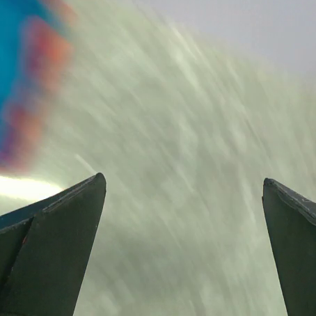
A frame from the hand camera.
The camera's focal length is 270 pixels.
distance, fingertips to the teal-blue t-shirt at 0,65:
32.6 centimetres
